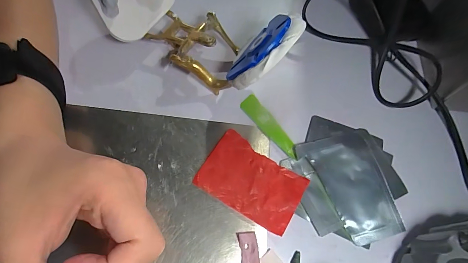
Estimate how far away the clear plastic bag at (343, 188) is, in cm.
23.2
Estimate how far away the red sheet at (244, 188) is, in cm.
23.4
